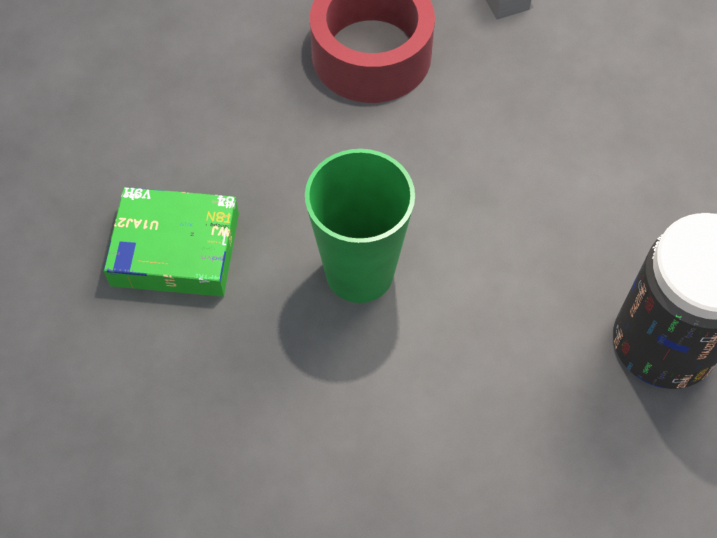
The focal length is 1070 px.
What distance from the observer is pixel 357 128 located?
88.9 cm

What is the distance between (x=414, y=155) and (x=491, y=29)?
0.149 m

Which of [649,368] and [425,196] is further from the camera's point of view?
[425,196]

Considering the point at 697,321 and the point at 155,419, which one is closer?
the point at 697,321

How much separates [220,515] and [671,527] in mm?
308

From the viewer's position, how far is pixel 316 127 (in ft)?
2.917

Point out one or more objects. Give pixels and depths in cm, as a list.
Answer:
- box (172, 242): 80.7 cm

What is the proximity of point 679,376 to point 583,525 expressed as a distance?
124 mm

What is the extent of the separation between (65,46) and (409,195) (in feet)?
1.242

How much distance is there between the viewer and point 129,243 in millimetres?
807

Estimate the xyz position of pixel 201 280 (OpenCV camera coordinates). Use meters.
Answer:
(-0.116, 0.009, 0.795)

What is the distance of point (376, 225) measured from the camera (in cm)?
80.8

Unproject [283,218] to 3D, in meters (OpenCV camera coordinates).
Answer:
(-0.060, -0.040, 0.848)

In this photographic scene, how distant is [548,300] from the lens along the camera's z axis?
2.671ft

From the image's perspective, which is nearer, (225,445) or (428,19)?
(225,445)

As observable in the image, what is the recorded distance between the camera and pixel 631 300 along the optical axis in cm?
74.0

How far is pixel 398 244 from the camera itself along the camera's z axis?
74.5 cm

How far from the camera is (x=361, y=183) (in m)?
0.770
